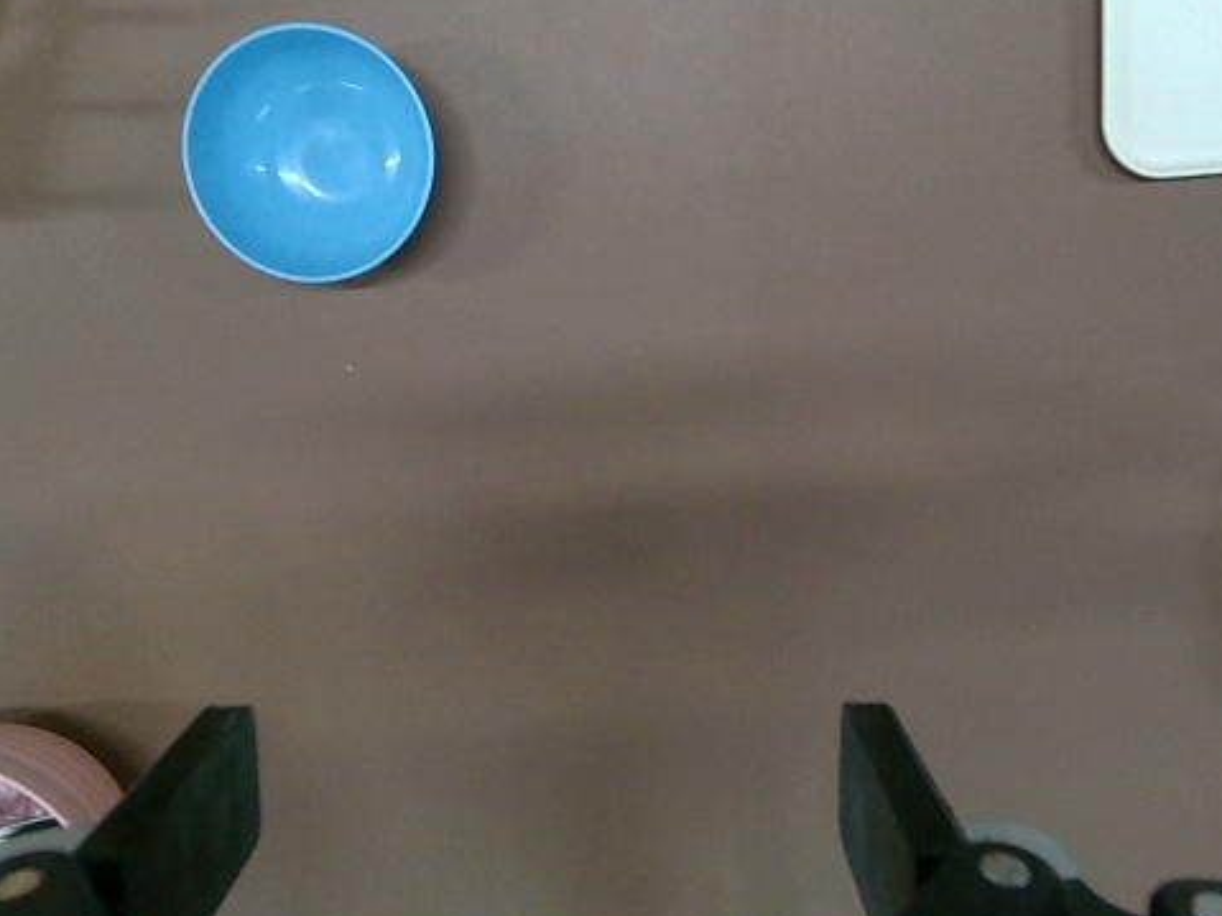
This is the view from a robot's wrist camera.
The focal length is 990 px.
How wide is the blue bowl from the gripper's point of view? 13 cm
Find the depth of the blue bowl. 56 cm
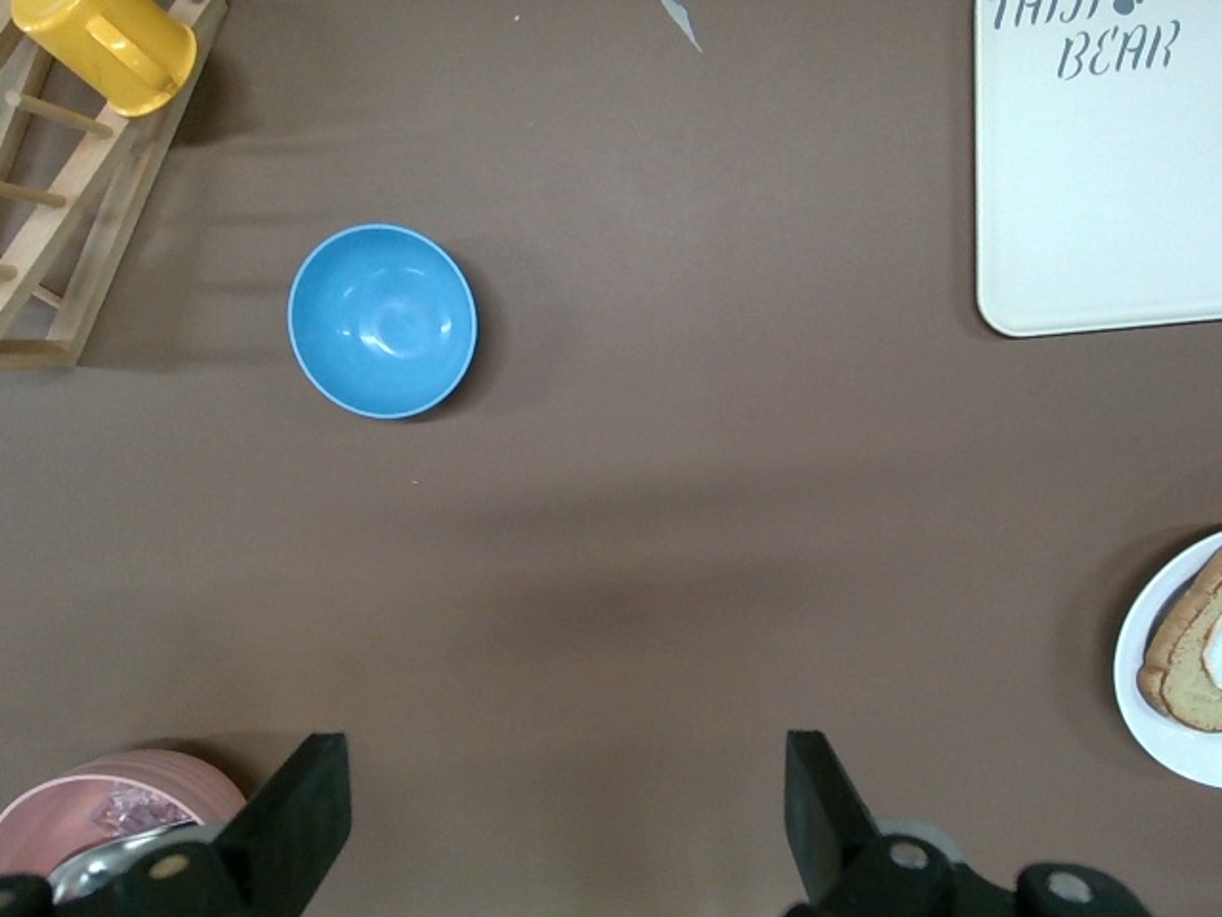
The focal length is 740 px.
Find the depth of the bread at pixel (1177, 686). 56 cm
